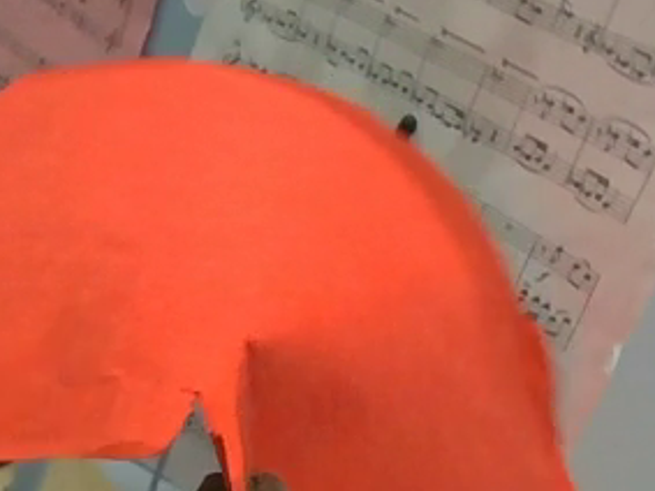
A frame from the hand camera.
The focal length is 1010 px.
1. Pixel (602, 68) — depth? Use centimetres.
About 29.1 cm
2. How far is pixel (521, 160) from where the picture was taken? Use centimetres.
About 31.4 cm
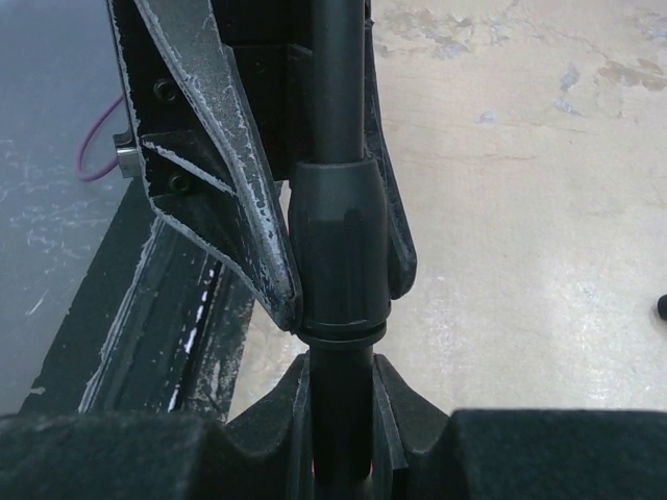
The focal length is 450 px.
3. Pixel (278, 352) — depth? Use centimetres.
About 32.1 cm
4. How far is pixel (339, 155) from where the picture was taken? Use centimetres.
About 10.2 cm
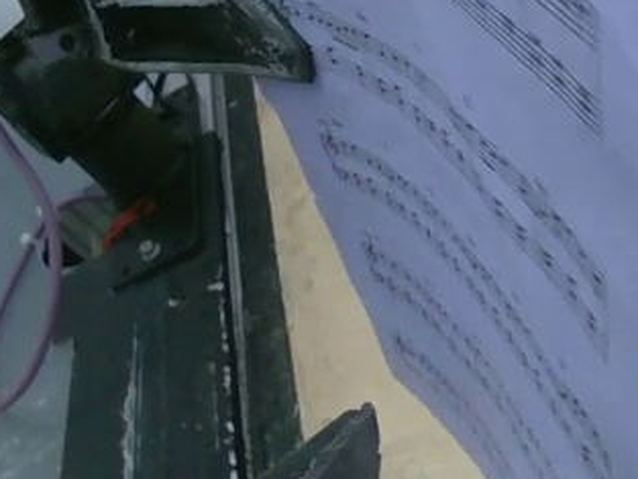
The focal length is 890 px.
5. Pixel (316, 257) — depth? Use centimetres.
About 56.3 cm
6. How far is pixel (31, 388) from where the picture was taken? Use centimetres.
About 62.3 cm
